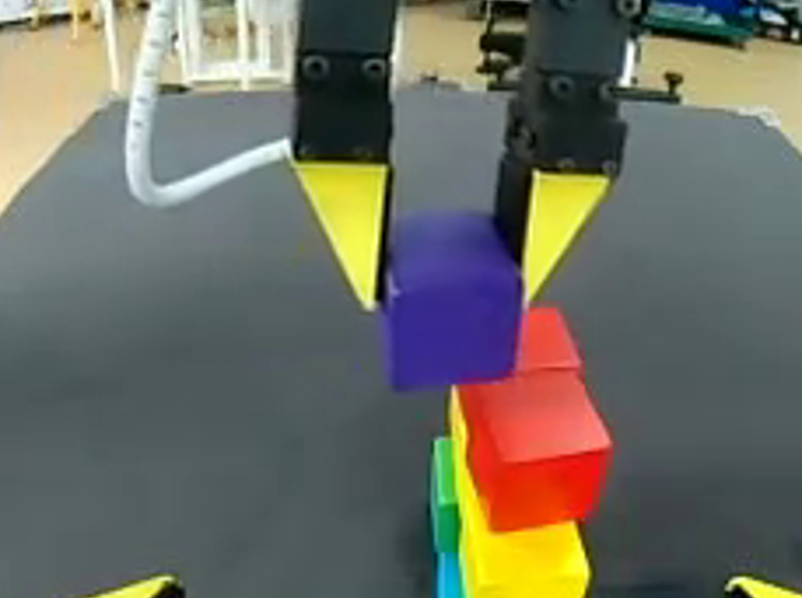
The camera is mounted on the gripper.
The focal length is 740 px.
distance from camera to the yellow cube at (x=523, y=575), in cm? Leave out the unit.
19.2
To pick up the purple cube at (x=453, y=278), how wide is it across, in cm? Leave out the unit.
3.1
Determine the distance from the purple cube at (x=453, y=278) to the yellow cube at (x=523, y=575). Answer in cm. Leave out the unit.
8.3
